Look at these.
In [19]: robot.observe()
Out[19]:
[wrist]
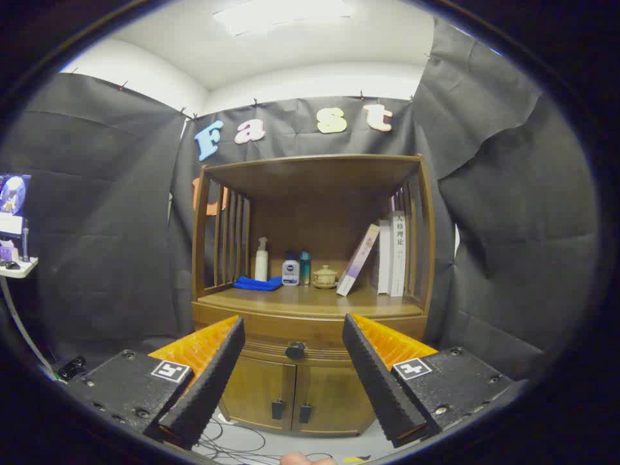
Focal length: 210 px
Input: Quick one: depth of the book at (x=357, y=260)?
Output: Approximately 57.0 cm.
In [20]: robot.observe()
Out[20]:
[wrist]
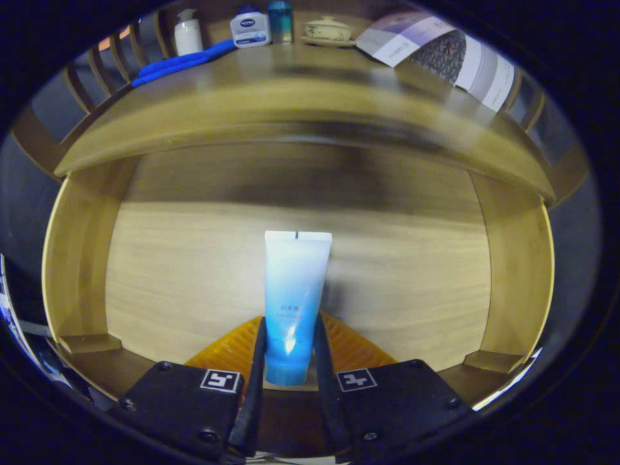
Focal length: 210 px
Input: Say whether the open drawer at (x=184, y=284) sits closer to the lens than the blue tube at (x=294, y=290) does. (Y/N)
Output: N
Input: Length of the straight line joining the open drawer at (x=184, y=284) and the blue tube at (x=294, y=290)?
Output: roughly 12.9 cm
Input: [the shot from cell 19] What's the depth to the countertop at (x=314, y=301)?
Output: The depth is 51.7 cm.
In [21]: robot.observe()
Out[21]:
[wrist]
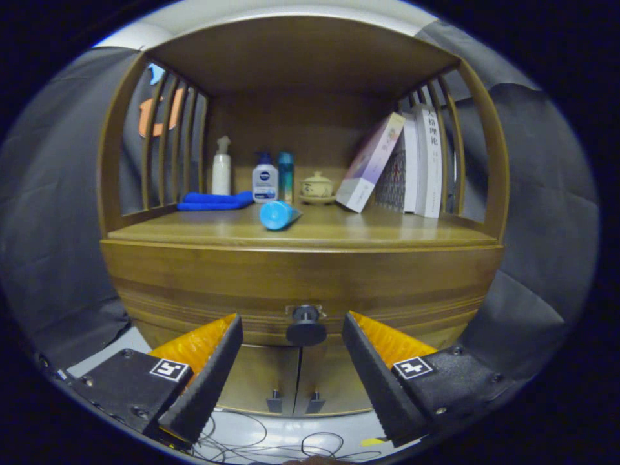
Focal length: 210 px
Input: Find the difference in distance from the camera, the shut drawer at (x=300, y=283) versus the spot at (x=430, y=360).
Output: Close to 12.5 cm.
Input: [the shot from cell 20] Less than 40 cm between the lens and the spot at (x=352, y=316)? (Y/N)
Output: Y
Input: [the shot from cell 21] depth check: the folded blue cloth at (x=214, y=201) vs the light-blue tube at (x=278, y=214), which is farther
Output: That's the folded blue cloth.
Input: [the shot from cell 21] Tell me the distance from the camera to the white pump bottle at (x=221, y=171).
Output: About 45.1 cm.
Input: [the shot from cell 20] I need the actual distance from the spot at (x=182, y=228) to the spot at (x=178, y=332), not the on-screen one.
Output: Straight line: 12.6 cm.
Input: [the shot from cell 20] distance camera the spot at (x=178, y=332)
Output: Estimated at 15.1 cm.
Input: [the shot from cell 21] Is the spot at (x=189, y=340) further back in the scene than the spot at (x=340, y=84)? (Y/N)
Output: N
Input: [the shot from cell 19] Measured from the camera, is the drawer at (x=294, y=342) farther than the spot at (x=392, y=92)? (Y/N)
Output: N
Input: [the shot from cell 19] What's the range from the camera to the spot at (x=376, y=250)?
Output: About 62.3 cm from the camera.
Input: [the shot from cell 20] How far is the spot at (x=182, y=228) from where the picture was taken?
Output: Looks like 19.1 cm.
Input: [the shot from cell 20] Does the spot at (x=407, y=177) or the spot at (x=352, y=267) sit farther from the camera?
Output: That would be the spot at (x=407, y=177).
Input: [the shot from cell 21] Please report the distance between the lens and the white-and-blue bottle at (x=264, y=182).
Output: Close to 47.4 cm.
